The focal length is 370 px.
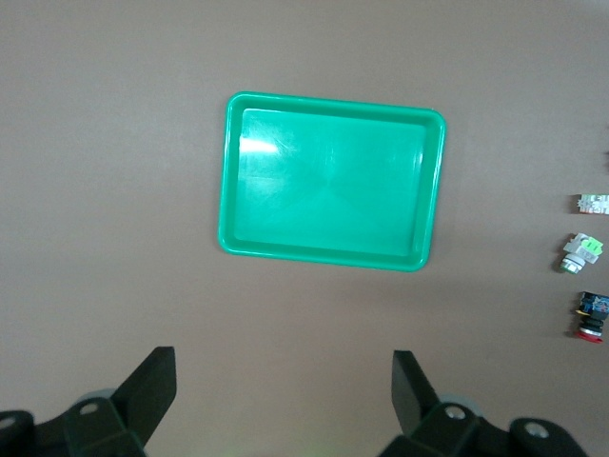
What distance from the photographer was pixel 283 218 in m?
0.606

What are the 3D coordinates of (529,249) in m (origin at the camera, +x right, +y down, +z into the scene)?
(0.370, 0.029, 0.610)

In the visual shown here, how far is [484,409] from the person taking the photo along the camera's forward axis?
650mm

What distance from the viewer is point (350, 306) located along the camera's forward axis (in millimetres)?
626

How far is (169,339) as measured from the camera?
0.639 meters

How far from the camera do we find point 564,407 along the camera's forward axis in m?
0.648

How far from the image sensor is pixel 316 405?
65.3 cm

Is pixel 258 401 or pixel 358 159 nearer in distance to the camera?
pixel 358 159

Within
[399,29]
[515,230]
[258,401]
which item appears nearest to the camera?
[399,29]

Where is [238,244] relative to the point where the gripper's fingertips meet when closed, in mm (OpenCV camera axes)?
(-102, -43, 438)

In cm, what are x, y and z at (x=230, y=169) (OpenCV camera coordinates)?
(-12.2, -9.9, 58.4)

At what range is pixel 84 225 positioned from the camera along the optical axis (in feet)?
2.008

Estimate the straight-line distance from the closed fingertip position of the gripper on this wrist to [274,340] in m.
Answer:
0.491

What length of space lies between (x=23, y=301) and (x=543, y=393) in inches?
36.37

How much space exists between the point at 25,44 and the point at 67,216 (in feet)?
0.894

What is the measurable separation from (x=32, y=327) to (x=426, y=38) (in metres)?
0.815

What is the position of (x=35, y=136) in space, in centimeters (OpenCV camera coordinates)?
(-44.0, -15.5, 59.2)

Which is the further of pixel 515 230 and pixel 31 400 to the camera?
pixel 31 400

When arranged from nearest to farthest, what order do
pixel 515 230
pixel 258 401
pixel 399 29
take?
pixel 399 29, pixel 515 230, pixel 258 401

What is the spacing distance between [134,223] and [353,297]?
15.21 inches

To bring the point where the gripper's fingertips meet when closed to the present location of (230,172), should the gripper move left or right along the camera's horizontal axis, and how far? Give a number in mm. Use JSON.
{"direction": "left", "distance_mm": 111}

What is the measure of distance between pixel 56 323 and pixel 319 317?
0.458 m

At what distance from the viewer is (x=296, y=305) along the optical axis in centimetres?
62.7

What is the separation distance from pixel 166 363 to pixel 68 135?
0.595m

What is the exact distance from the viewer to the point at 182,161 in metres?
0.595

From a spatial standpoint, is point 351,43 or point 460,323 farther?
point 460,323

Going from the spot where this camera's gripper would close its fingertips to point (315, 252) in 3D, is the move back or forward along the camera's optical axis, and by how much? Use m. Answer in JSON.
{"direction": "forward", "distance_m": 0.435}
